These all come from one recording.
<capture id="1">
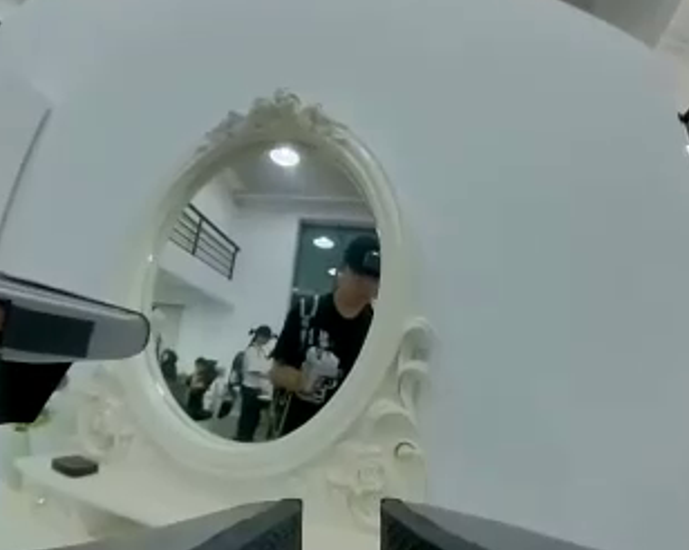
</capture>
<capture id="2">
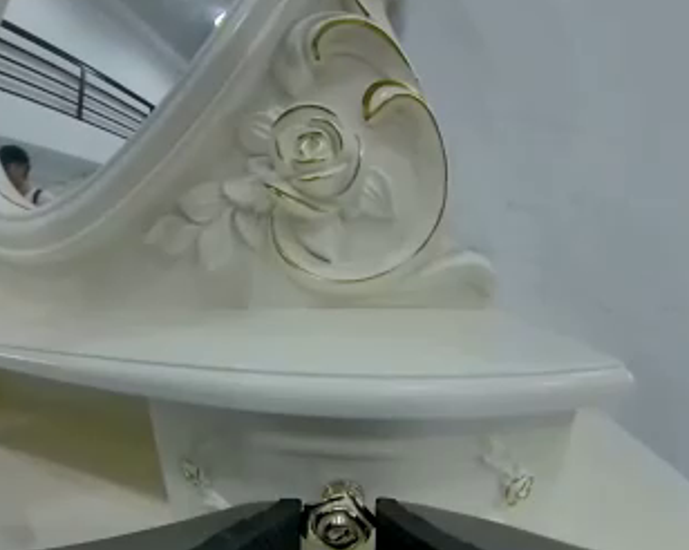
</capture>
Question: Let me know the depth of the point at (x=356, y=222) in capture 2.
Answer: About 8.0 inches.

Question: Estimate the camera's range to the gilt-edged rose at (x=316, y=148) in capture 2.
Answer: About 7.7 inches.

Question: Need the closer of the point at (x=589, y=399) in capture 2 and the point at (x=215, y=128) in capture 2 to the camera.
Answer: The point at (x=589, y=399) in capture 2.

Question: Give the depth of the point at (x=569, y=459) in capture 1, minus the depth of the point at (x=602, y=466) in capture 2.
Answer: 9.2 inches.

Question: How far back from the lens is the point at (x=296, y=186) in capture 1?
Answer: About 24.5 inches.

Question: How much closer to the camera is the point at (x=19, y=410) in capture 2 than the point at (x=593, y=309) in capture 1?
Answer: 9.8 inches.

